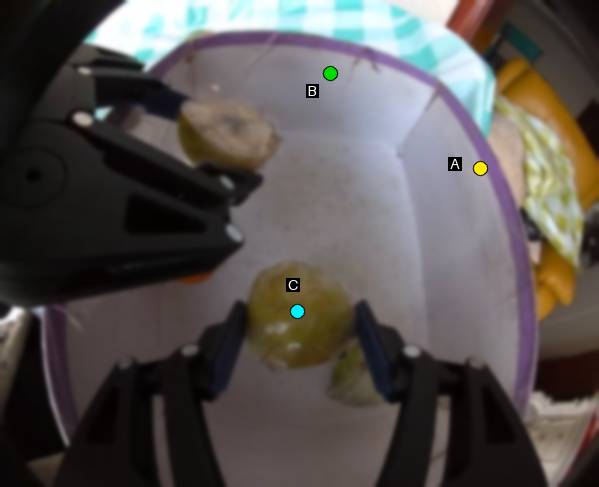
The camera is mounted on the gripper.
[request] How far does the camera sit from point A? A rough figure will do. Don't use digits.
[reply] Thirteen centimetres
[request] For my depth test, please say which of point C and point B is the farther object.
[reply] Point B
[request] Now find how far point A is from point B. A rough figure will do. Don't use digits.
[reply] Sixteen centimetres
